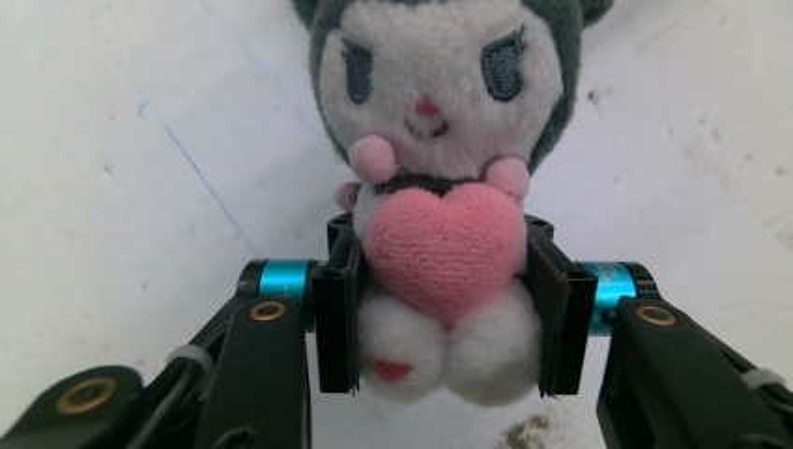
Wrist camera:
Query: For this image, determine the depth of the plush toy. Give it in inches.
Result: Roughly 2.4 inches.
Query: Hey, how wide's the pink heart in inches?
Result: Around 0.9 inches across.
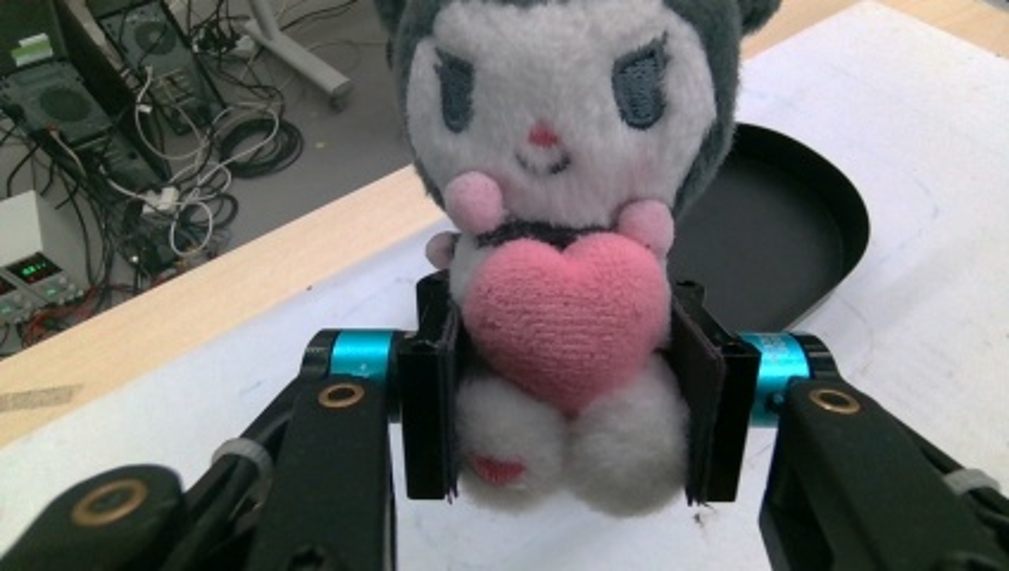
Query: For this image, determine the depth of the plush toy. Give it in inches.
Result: Roughly 2.4 inches.
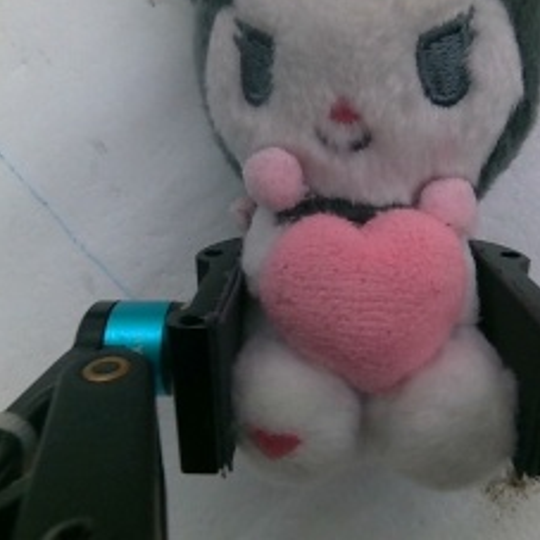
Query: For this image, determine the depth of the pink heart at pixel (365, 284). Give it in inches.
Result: Roughly 2.7 inches.
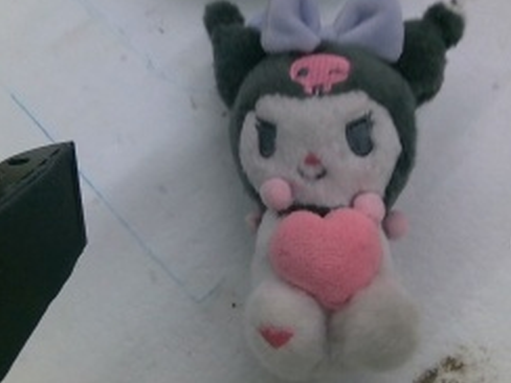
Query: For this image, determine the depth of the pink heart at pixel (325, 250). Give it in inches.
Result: Roughly 4.5 inches.
